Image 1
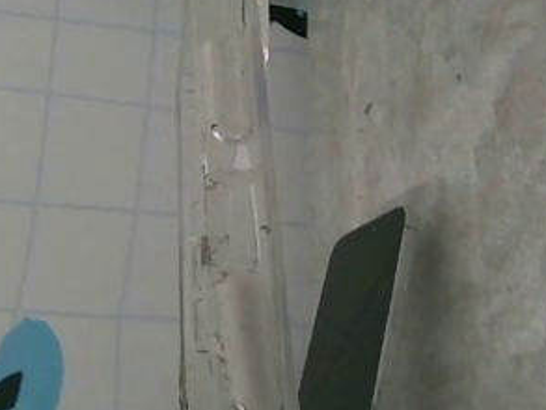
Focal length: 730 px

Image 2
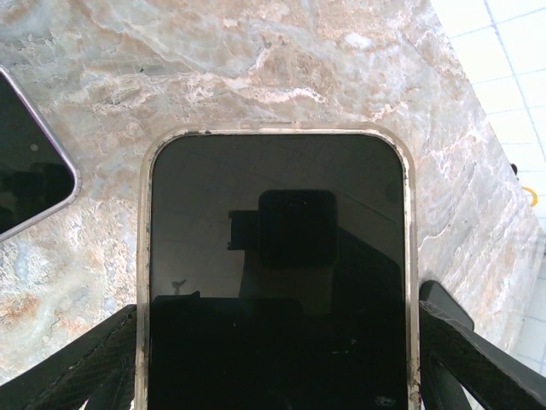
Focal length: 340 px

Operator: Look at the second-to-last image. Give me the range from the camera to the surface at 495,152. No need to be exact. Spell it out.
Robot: Thirty-one centimetres.
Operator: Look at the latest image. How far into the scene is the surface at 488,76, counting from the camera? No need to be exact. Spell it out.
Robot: Forty-two centimetres.
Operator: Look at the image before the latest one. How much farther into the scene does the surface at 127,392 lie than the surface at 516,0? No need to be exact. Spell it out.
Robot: Twenty-three centimetres.
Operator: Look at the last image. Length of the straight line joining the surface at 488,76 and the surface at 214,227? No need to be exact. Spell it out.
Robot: Forty-eight centimetres.
